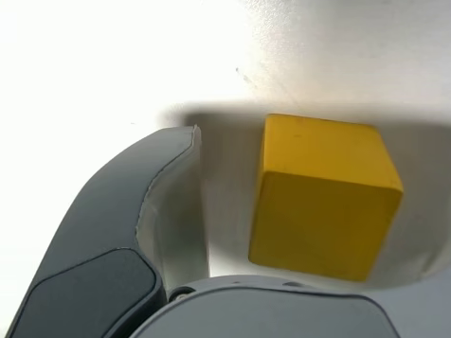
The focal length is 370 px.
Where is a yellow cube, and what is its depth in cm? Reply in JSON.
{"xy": [330, 189], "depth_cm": 10.8}
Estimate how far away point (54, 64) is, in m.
0.15
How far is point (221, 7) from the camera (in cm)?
12.3
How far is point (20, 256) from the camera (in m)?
0.22
